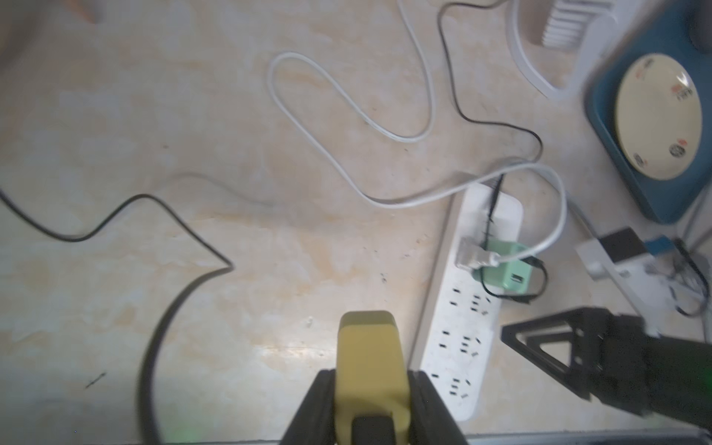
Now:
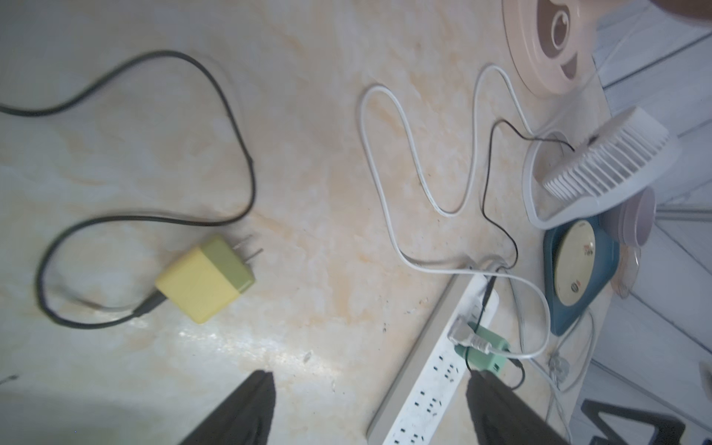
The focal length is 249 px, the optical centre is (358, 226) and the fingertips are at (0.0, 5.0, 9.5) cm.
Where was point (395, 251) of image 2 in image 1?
[363, 198]
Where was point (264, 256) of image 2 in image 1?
[234, 245]
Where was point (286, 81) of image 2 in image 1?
[194, 97]
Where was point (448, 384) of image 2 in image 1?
[481, 317]
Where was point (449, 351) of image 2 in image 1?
[465, 280]
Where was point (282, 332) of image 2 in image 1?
[276, 306]
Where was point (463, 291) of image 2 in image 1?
[459, 210]
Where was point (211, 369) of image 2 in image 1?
[227, 348]
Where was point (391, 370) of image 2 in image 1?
[410, 319]
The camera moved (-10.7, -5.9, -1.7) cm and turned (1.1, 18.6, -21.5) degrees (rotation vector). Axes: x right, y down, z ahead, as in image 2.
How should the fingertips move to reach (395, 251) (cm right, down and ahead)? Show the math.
In image 1: (363, 198)
Lens distortion: small
Corrected for the turn = (363, 198) rotated by (-1.1, -18.6, 21.5) degrees = (292, 190)
Shift in x = 292 - 395 = -103 px
Pixels from centre = 292 - 358 = -66 px
Depth = (focal length × move right - pixels from centre × move ahead) / shift = (249 × (-10.7) - (-66) × (-1.7)) / (-103) = (-2664.3 - 112.2) / (-103) = -2776.5 / (-103) = 27.0 cm
Right of the camera ≈ 4.0 cm
Down from the camera ≈ 2.5 cm
From the fingertips = (right, down, depth) - fingertips = (4.0, 2.5, 27.0) - (0.0, 5.0, 9.5) = (4.0, -2.5, 17.5) cm
If I closed now, would that point be between the fingertips? no
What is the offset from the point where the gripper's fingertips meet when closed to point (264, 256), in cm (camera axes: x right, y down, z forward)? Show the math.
In image 1: (234, 245)
Lens distortion: small
Corrected for the turn = (234, 245) rotated by (-1.1, -18.6, 21.5) degrees = (112, 178)
Shift in x = 112 - 264 = -152 px
Pixels from centre = 112 - 358 = -246 px
Depth = (focal length × move right - pixels from centre × move ahead) / shift = (249 × (-10.7) - (-246) × (-1.7)) / (-152) = (-2664.3 - 418.2) / (-152) = -3082.5 / (-152) = 20.3 cm
Right of the camera ≈ -7.7 cm
Down from the camera ≈ 2.3 cm
From the fingertips = (right, down, depth) - fingertips = (-7.7, 2.3, 20.3) - (0.0, 5.0, 9.5) = (-7.7, -2.7, 10.8) cm
If I closed now, would that point be between the fingertips? no
